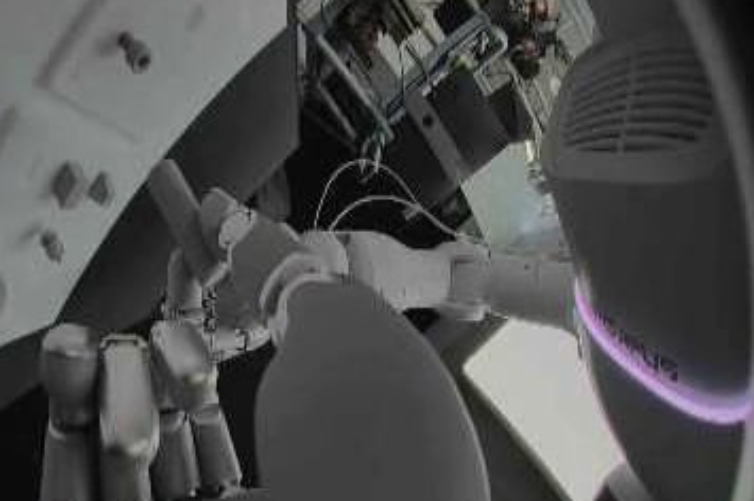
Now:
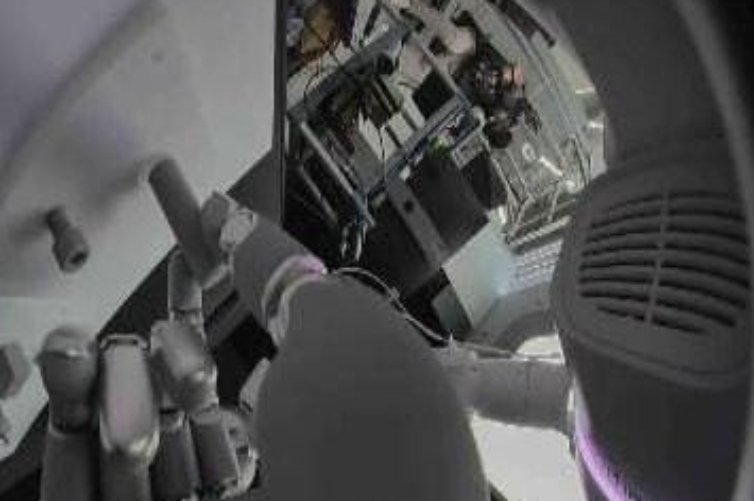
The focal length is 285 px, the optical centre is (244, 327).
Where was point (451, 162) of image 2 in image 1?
[474, 84]
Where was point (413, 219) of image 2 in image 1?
[432, 134]
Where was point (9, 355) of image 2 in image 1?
[72, 168]
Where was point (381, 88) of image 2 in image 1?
[400, 4]
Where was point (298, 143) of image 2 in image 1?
[315, 58]
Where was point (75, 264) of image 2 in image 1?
[141, 66]
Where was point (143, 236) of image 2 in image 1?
[181, 87]
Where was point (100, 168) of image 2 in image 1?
[159, 11]
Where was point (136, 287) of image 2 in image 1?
[171, 146]
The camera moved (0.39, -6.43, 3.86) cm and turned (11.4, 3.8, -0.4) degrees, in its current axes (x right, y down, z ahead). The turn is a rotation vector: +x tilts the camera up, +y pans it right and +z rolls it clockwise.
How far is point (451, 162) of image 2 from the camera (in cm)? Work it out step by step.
In image 1: (474, 84)
Lens distortion: too large to triangulate
Depth by eye ~ 88.9 cm
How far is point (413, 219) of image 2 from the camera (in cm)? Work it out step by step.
In image 1: (432, 134)
Lens distortion: too large to triangulate
Depth by eye ~ 97.5 cm
